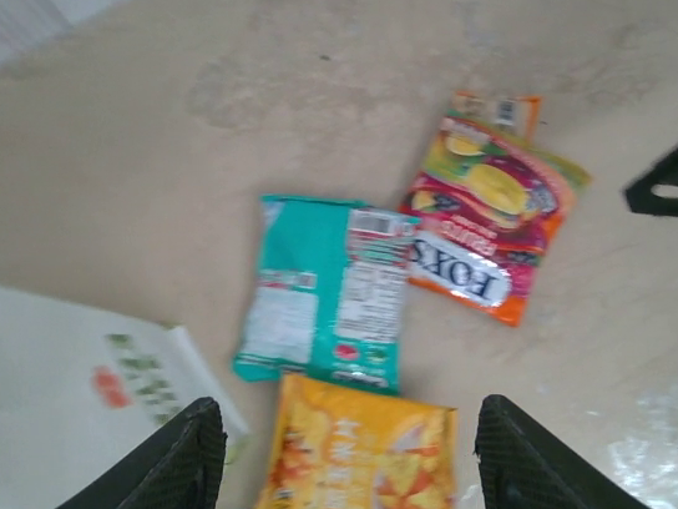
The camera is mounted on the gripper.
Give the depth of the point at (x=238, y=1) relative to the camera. Around 48.7 centimetres.
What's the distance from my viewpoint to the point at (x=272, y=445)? About 39.0 centimetres.
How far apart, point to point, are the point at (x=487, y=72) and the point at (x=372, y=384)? I get 30.5 centimetres.
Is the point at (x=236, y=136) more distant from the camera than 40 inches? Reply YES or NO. NO
